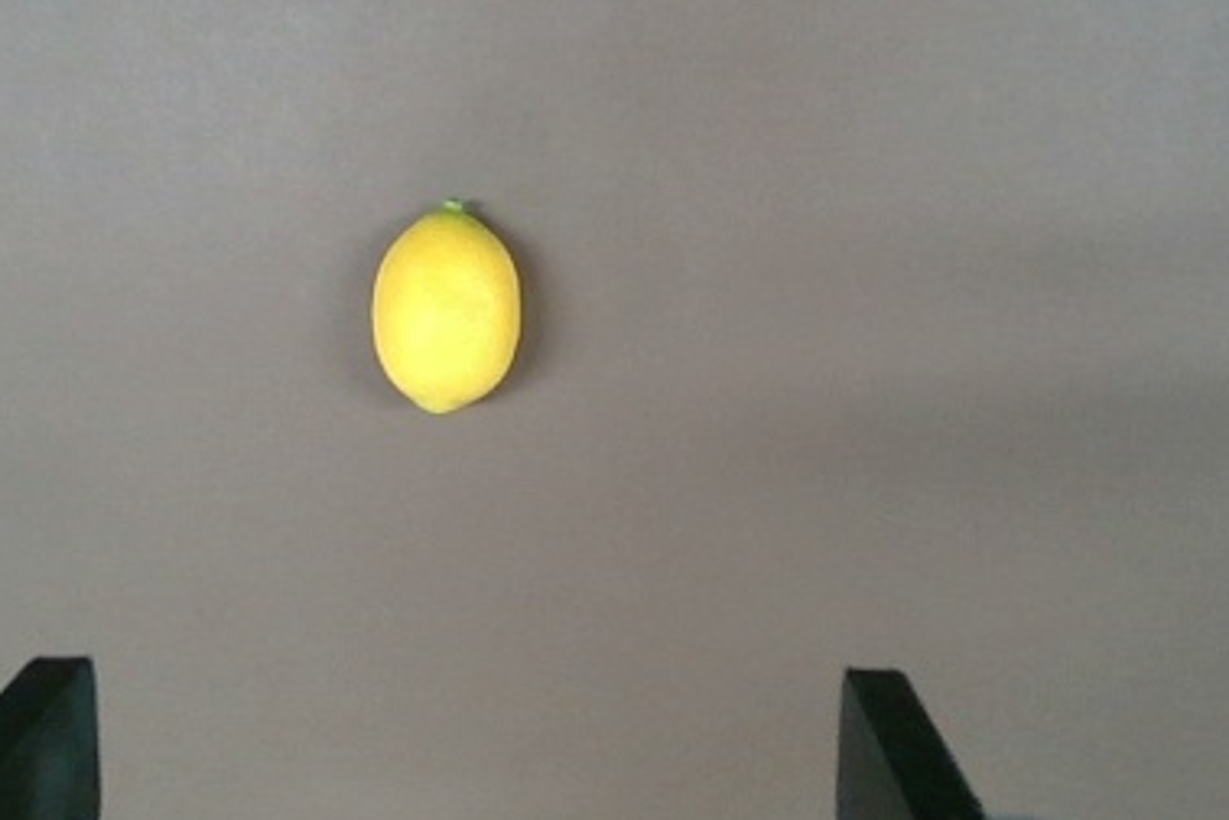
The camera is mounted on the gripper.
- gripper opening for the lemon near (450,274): 6.2 cm.
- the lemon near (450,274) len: 9.1 cm.
